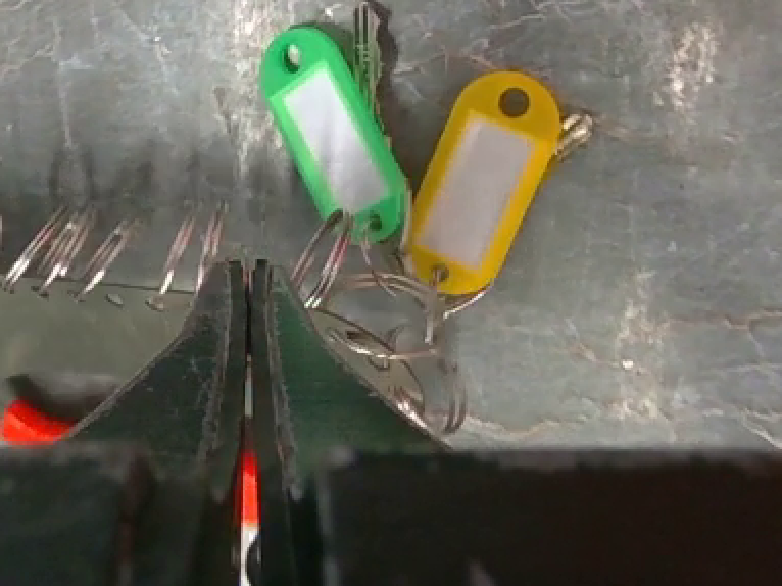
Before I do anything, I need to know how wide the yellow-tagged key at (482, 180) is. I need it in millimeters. About 22 mm
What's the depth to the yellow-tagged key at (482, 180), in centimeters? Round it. About 18 cm
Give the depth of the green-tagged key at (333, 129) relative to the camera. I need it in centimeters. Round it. About 19 cm
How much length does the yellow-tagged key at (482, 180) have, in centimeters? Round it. About 5 cm
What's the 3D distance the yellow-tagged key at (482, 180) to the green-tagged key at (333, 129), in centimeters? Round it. About 3 cm
